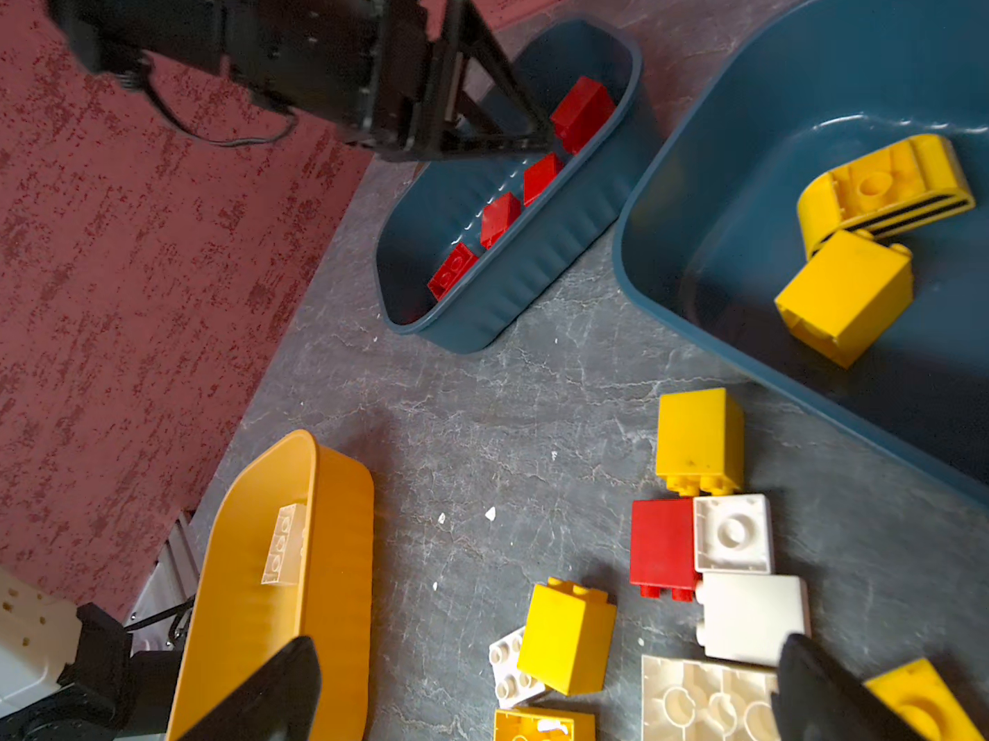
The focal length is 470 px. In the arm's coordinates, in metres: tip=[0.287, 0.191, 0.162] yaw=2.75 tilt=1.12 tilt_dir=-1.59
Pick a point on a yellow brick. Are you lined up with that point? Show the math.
Yellow brick: pixel (572, 615)
Going straight down, the gripper lands at: (731, 674)
Error right in the picture ≈ -0.065 m
Error up in the picture ≈ 0.025 m
Picture right, in the arm's axes = (cos(yaw), sin(yaw)) = (cos(2.75), sin(2.75)) = (-0.924, 0.382)
Picture up, in the arm's axes = (-sin(yaw), cos(yaw)) = (-0.382, -0.924)
Move = error right × picture right + error up × picture up = -0.065 × (-0.924, 0.382) + 0.025 × (-0.382, -0.924) = (0.051, -0.048) m
New position = tip + move = (0.287, 0.191) + (0.051, -0.048) = (0.338, 0.143) m
Distance to move = √(0.051² + (-0.048)²) = 0.070 m
Lined up (within 0.02 m)? 0.070 ≥ 0.02, so no
